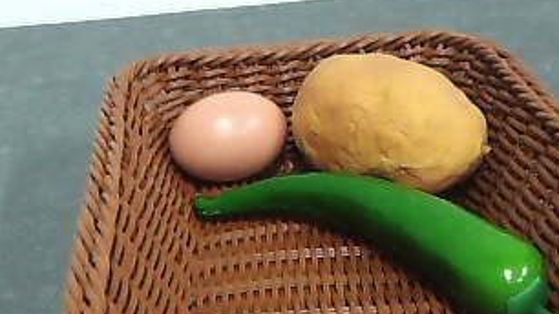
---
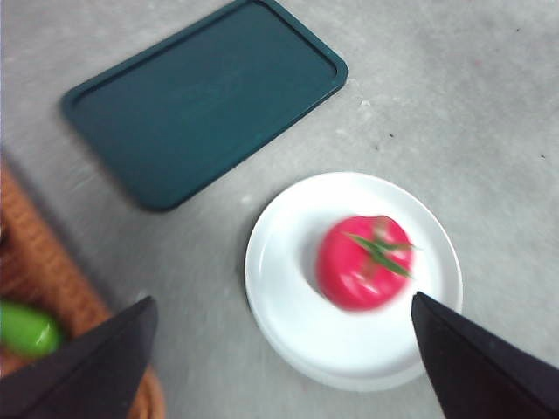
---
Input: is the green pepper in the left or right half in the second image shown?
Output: Left.
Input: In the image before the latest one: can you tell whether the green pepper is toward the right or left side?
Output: Right.
